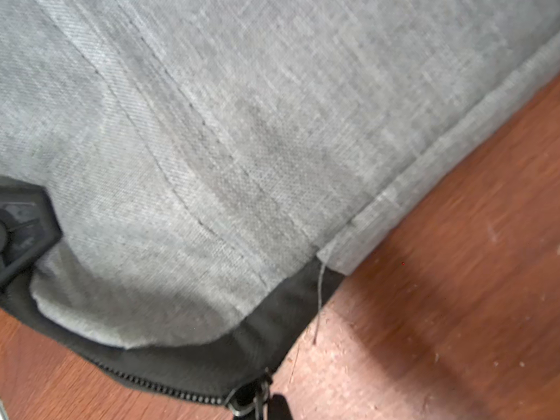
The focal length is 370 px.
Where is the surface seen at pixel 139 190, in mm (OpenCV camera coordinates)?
(-40, -5, 103)

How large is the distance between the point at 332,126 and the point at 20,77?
0.322 feet

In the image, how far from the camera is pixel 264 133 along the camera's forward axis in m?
0.091

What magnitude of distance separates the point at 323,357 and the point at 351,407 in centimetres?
1.8

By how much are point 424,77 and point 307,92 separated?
0.026 m

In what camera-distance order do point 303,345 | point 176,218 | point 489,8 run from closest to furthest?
point 489,8 < point 176,218 < point 303,345

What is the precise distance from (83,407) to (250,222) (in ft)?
0.540

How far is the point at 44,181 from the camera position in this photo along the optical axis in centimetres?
11.3

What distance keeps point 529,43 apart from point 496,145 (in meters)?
0.031

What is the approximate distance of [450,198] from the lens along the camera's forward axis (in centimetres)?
11.2

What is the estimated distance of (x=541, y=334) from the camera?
10.3 cm

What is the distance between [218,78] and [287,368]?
0.324ft

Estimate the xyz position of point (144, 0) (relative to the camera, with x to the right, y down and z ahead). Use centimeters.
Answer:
(-3.6, -5.2, 9.7)

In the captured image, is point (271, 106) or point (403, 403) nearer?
point (271, 106)

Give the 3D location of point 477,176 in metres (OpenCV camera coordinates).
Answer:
(0.058, -0.009, 0.109)

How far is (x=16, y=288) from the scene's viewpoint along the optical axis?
11.6cm

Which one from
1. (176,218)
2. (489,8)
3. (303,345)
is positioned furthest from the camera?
(303,345)

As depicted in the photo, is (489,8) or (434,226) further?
(434,226)

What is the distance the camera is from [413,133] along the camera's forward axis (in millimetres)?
87

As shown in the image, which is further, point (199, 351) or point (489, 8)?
point (199, 351)

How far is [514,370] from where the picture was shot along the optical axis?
10.6 centimetres

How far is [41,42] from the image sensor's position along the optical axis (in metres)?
0.110

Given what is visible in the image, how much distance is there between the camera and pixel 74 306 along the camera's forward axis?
0.366 feet
